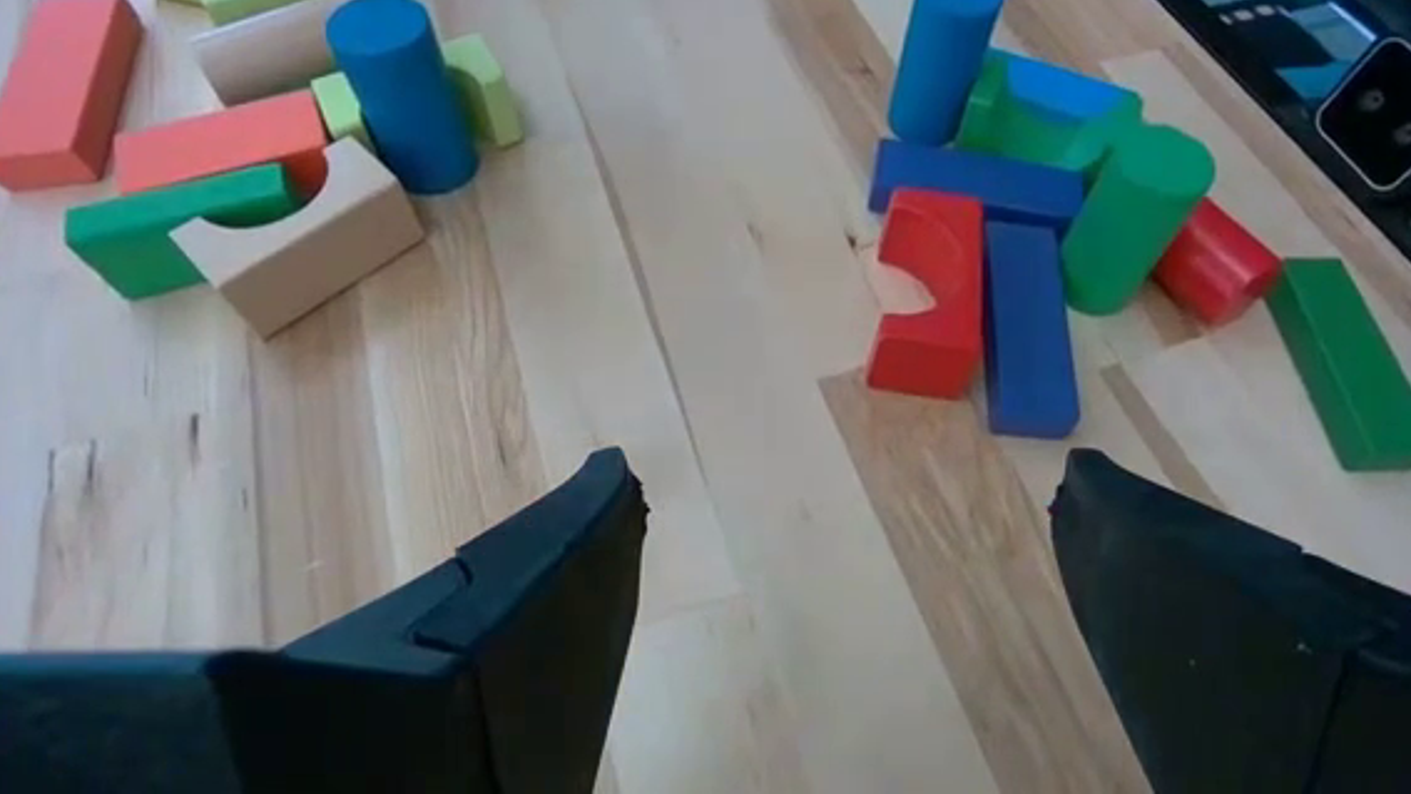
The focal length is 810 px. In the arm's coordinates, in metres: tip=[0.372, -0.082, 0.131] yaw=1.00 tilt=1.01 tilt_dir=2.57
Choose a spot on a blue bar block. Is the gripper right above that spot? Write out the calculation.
Blue bar block: at (379, 26)
Spot straight below the gripper: (808, 718)
Error right in the picture ≈ -0.130 m
Error up in the picture ≈ 0.175 m
Picture right, in the arm's axes = (cos(yaw), sin(yaw)) = (cos(1.00), sin(1.00)) = (0.540, 0.841)
Picture up, in the arm's axes = (-sin(yaw), cos(yaw)) = (-0.841, 0.540)
Move = error right × picture right + error up × picture up = -0.130 × (0.540, 0.841) + 0.175 × (-0.841, 0.540) = (-0.217, -0.015) m
Goal = tip + move = (0.372, -0.082) + (-0.217, -0.015) = (0.155, -0.097) m
Length of the move = √((-0.217)² + (-0.015)²) = 0.218 m
Lined up (within 0.02 m)? 0.218 ≥ 0.02, so no
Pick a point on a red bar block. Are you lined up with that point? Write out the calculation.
Red bar block: at (1220, 270)
Spot straight below the gripper: (808, 718)
Error right in the picture ≈ 0.135 m
Error up in the picture ≈ 0.130 m
Picture right, in the arm's axes = (cos(yaw), sin(yaw)) = (cos(1.00), sin(1.00)) = (0.540, 0.841)
Picture up, in the arm's axes = (-sin(yaw), cos(yaw)) = (-0.841, 0.540)
Move = error right × picture right + error up × picture up = 0.135 × (0.540, 0.841) + 0.130 × (-0.841, 0.540) = (-0.036, 0.184) m
Goal = tip + move = (0.372, -0.082) + (-0.036, 0.184) = (0.336, 0.102) m
Length of the move = √((-0.036)² + 0.184²) = 0.187 m
Lined up (within 0.02 m)? 0.187 ≥ 0.02, so no
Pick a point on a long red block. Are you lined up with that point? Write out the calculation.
Long red block: at (58, 105)
Spot straight below the gripper: (808, 718)
Error right in the picture ≈ -0.260 m
Error up in the picture ≈ 0.187 m
Picture right, in the arm's axes = (cos(yaw), sin(yaw)) = (cos(1.00), sin(1.00)) = (0.540, 0.841)
Picture up, in the arm's axes = (-sin(yaw), cos(yaw)) = (-0.841, 0.540)
Move = error right × picture right + error up × picture up = -0.260 × (0.540, 0.841) + 0.187 × (-0.841, 0.540) = (-0.298, -0.118) m
Goal = tip + move = (0.372, -0.082) + (-0.298, -0.118) = (0.074, -0.200) m
Length of the move = √((-0.298)² + (-0.118)²) = 0.321 m
Lined up (within 0.02 m)? 0.321 ≥ 0.02, so no
